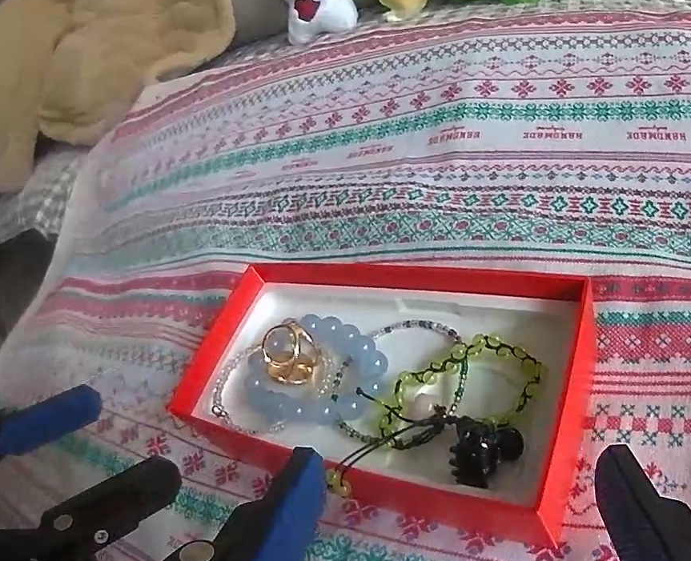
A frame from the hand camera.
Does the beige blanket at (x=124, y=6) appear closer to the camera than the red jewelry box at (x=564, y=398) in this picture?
No
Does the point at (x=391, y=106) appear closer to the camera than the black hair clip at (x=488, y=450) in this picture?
No
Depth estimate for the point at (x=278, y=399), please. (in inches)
~8.4 inches
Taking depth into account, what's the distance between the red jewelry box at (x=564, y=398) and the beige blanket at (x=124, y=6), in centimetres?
~104.9 centimetres
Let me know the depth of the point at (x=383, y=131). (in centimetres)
~39.6 centimetres
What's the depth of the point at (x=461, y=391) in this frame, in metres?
~0.185 metres
